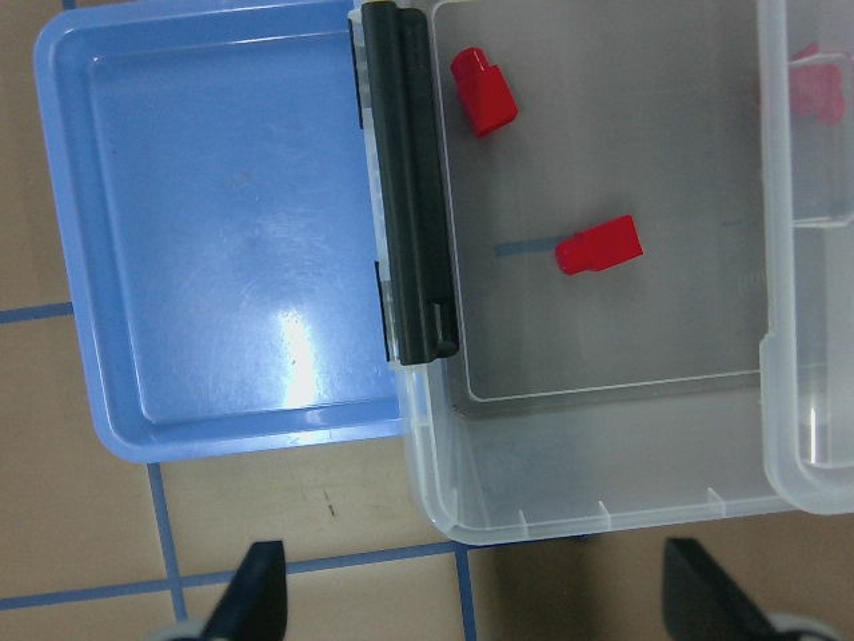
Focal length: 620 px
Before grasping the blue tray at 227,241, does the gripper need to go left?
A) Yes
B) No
A

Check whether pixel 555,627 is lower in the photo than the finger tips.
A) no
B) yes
B

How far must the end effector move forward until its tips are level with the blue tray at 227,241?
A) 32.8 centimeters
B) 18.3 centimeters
A

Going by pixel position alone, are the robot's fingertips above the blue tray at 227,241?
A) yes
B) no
B

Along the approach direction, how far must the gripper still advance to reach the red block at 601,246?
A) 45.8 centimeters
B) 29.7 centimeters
B

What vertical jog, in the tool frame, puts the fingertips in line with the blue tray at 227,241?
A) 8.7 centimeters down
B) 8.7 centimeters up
B

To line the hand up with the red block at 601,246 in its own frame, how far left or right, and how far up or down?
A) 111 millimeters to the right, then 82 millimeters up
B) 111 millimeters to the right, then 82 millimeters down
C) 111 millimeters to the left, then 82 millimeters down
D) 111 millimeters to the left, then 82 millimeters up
A

